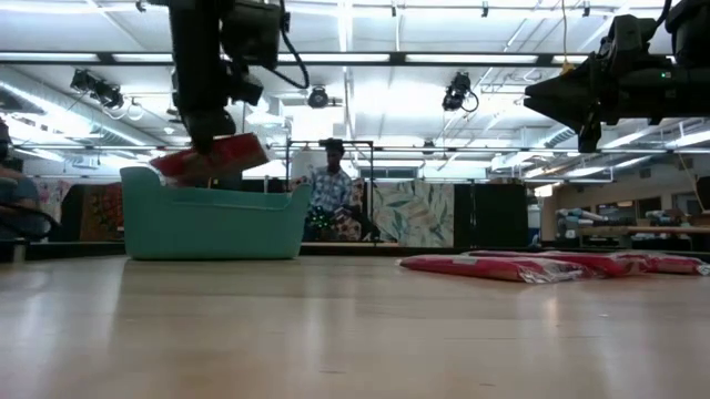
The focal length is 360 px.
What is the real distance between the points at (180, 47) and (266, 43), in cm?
10.3
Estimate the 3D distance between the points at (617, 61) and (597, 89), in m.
0.05
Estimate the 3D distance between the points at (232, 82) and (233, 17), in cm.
8.5
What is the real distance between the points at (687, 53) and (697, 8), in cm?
4.6
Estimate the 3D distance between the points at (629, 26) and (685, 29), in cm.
10.8
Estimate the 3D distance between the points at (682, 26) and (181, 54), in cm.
58.2
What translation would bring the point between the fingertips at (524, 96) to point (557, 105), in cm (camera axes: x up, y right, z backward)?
-1.3, 4.0, 0.4
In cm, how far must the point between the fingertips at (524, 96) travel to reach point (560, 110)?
4.7
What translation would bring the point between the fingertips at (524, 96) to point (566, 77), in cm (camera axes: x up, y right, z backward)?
1.4, 3.4, 3.5
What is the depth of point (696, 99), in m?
0.38
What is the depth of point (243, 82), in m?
0.49
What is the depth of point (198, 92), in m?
0.47
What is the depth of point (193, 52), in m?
0.44
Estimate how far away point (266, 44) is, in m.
0.45
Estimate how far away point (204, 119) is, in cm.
43.4
